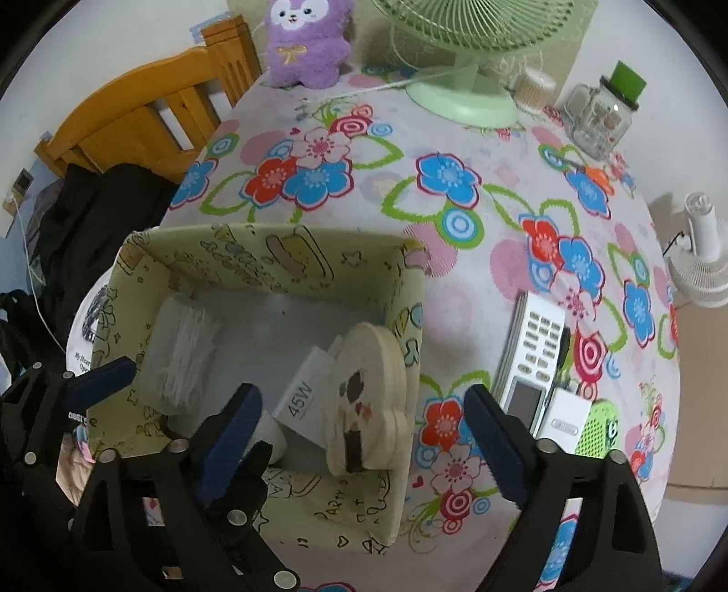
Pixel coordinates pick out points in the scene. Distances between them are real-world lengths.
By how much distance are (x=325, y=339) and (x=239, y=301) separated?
0.267 feet

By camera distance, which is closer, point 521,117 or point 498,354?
point 498,354

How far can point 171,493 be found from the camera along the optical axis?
4.9cm

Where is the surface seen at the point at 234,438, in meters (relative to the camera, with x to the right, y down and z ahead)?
(-0.044, 0.044, 0.083)

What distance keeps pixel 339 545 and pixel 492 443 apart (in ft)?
0.266

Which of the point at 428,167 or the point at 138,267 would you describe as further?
the point at 428,167

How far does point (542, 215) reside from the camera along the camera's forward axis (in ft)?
0.820

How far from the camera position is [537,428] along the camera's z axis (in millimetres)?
174

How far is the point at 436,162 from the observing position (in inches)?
10.69

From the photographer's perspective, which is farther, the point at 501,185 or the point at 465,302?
the point at 501,185

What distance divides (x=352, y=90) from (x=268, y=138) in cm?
15.3

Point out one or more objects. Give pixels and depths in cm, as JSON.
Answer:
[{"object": "remote", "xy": [532, 350], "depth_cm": 19.1}]

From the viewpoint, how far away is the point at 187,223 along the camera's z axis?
26.0cm

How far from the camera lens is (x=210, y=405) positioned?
0.198m

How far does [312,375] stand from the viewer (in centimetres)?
17.4

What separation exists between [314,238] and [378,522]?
14.0 cm

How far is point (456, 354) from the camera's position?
212 millimetres

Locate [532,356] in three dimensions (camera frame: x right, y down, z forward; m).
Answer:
(0.134, 0.035, 0.190)
